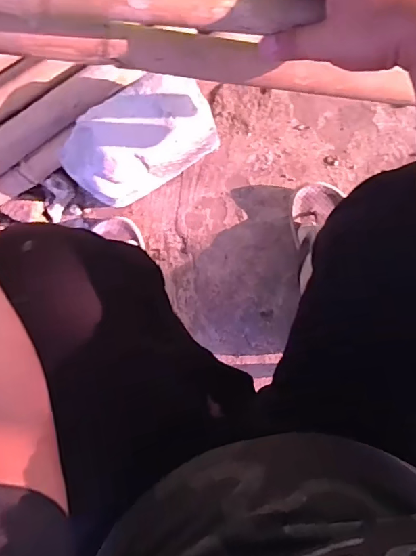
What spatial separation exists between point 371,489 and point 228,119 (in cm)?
65.1

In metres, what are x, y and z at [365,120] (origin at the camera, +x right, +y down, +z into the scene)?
(0.288, -0.289, 0.748)

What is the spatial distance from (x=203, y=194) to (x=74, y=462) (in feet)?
1.725

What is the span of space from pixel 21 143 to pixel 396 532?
695 mm

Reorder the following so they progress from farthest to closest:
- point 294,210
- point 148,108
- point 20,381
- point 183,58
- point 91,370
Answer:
point 294,210, point 148,108, point 91,370, point 183,58, point 20,381

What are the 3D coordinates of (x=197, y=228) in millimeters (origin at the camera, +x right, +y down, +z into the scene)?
(-16, -92, 788)

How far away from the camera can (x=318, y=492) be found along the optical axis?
0.300m

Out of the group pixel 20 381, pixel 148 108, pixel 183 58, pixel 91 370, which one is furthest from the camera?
pixel 148 108

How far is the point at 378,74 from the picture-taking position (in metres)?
0.363

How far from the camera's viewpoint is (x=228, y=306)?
0.794 m

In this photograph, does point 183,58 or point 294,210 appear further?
point 294,210

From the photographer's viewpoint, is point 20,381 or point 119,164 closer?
point 20,381

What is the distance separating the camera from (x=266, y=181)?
30.58 inches

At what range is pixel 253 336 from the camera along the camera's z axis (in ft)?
2.598

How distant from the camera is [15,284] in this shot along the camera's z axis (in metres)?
0.334

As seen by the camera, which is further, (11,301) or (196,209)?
(196,209)

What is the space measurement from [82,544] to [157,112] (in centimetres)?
49.3

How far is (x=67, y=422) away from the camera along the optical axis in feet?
1.207

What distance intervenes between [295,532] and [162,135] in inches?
19.57

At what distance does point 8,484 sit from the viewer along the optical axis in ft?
0.894

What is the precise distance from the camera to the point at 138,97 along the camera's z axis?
59.0cm

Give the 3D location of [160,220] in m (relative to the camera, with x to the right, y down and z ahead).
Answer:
(-0.084, -0.108, 0.799)

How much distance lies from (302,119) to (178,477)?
2.107ft
